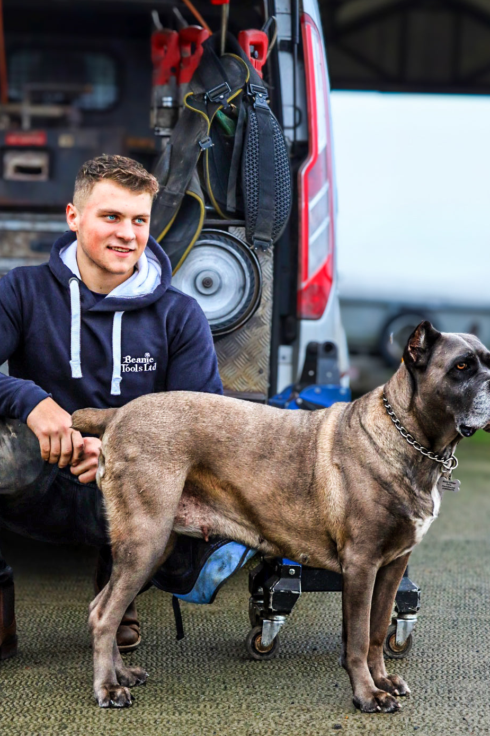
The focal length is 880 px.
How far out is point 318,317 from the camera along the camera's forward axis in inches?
144

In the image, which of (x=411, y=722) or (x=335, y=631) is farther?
(x=335, y=631)

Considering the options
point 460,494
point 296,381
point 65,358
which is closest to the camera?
point 65,358

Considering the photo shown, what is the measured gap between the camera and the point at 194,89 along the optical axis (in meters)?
3.52

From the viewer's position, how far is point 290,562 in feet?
9.18

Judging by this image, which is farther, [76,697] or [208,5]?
[208,5]

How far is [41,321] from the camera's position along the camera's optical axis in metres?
2.80

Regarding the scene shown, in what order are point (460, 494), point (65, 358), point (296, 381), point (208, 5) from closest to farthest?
point (65, 358) < point (296, 381) < point (208, 5) < point (460, 494)

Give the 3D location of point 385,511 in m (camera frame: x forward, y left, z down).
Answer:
(2.43, -0.39, 0.40)

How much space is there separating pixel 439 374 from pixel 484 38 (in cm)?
818

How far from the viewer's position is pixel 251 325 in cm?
360

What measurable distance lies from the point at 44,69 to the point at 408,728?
490 cm

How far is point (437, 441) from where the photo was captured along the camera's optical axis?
2481 mm

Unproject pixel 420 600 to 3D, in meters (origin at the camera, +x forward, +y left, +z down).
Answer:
(3.13, -0.63, 0.84)

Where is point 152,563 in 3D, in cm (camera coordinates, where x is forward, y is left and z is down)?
(247, 26, 55)

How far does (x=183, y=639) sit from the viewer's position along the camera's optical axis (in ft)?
9.66

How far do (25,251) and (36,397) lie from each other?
9.59 feet

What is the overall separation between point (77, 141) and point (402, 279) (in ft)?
23.8

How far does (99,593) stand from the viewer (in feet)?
8.95

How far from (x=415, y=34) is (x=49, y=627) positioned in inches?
330

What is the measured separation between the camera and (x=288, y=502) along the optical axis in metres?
2.53

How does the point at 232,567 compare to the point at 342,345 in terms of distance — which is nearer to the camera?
the point at 232,567

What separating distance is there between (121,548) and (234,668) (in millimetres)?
584
